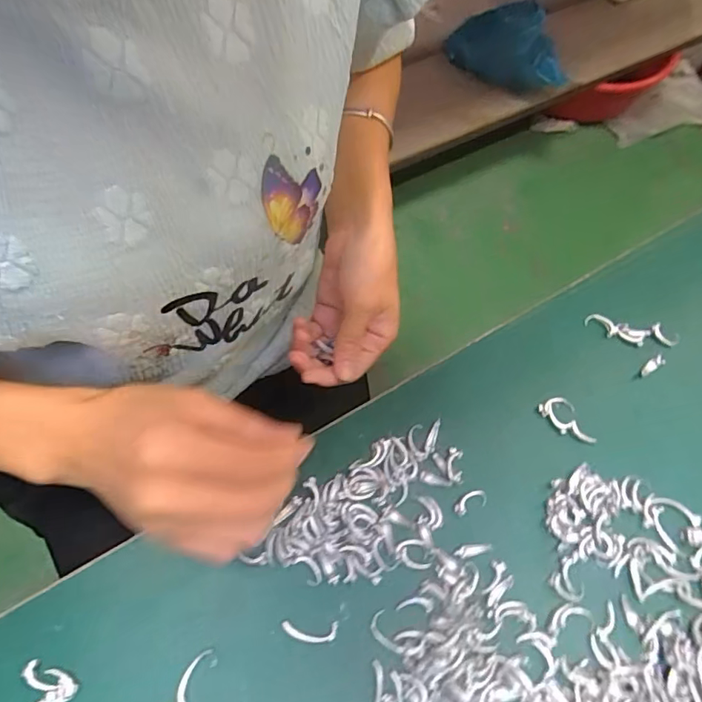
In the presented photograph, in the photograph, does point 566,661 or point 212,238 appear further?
point 566,661

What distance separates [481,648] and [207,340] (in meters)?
0.235

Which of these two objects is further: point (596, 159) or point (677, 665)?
point (596, 159)

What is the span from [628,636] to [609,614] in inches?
0.53

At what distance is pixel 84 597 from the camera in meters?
0.276

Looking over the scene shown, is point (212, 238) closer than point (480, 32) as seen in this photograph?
Yes

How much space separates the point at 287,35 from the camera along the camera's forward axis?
0.696 feet

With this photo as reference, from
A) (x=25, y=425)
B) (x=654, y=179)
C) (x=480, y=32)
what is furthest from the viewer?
(x=654, y=179)

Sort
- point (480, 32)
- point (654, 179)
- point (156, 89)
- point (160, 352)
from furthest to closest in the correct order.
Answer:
point (654, 179) > point (480, 32) > point (160, 352) > point (156, 89)

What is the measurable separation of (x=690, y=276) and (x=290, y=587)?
1.525 feet

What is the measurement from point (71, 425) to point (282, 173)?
0.515 ft

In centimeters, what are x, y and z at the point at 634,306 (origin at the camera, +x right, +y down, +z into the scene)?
(31.8, -5.0, 55.7)

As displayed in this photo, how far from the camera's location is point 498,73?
1113 millimetres

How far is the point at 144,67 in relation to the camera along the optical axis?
18.6 cm

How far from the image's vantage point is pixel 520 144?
4.573 feet

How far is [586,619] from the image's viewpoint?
0.281 metres

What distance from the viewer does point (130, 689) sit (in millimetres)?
261

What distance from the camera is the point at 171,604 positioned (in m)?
0.275

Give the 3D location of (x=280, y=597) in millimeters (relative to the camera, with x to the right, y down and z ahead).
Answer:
(-39, 135, 279)

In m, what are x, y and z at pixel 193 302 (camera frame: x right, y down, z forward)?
(-0.082, -0.026, 0.264)

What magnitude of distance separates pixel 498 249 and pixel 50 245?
48.09 inches

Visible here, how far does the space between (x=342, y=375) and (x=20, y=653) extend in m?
0.230

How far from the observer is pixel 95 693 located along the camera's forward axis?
0.260 meters
